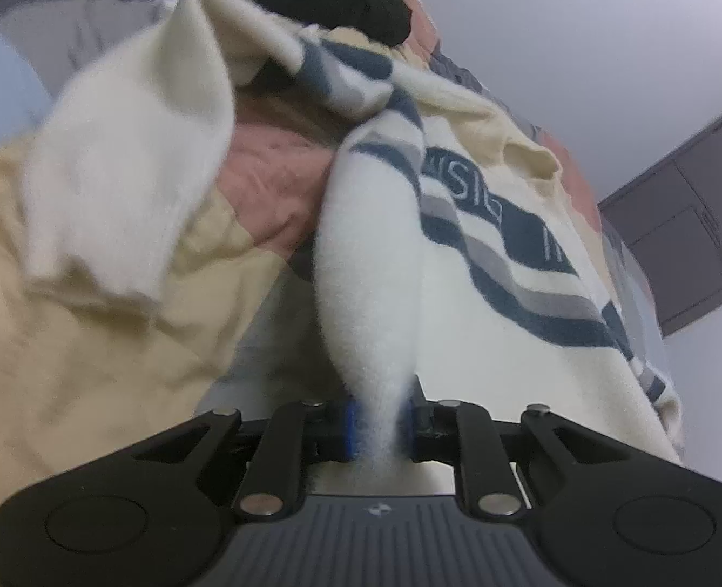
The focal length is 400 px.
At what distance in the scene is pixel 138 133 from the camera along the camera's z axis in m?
0.20

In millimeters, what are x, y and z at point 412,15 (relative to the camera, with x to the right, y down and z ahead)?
(95, -575, 686)

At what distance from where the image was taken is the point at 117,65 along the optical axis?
209 millimetres

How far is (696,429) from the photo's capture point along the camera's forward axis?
947 mm

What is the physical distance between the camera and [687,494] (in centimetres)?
4.8

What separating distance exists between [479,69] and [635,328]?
1.44 meters

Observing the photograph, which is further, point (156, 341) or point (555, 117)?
point (555, 117)

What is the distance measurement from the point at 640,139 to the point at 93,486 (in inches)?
90.24

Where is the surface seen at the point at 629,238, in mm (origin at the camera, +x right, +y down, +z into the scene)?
(1290, -271, 1628)

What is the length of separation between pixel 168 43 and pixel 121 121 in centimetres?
7.8

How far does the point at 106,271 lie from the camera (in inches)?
5.92

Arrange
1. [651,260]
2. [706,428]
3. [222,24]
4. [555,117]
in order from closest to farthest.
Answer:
[222,24] < [706,428] < [651,260] < [555,117]

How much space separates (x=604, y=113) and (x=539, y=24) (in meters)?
0.56

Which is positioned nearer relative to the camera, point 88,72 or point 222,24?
point 88,72

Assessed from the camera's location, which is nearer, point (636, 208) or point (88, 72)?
point (88, 72)

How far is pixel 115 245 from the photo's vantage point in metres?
0.16

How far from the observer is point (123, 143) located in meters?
0.19

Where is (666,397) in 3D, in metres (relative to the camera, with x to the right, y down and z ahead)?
(0.478, 0.165, 0.488)

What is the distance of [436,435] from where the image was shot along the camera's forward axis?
10.2 centimetres

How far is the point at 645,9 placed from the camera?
1.13m

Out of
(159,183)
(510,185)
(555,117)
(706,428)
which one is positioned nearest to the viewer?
(159,183)

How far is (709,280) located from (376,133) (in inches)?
62.78

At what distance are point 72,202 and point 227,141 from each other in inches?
3.95
